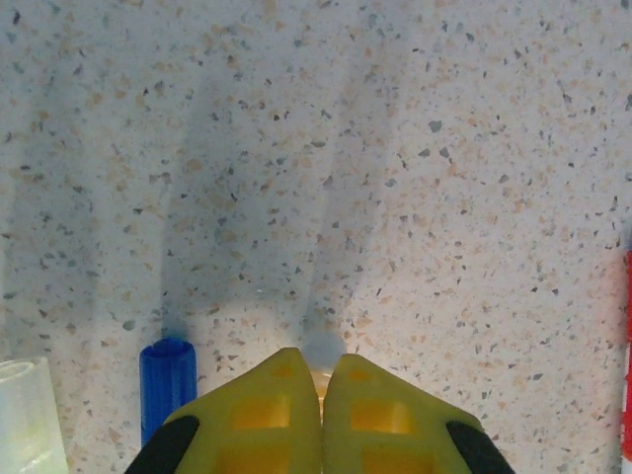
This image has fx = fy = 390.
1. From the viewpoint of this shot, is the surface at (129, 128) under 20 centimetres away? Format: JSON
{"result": true}
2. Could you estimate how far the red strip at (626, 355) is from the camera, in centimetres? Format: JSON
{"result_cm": 14.2}
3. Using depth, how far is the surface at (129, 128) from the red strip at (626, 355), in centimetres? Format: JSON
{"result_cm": 18.6}
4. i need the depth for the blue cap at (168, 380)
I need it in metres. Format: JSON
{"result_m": 0.103}
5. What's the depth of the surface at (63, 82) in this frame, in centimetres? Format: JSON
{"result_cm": 10.1}
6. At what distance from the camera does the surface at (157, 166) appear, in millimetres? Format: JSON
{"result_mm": 108}
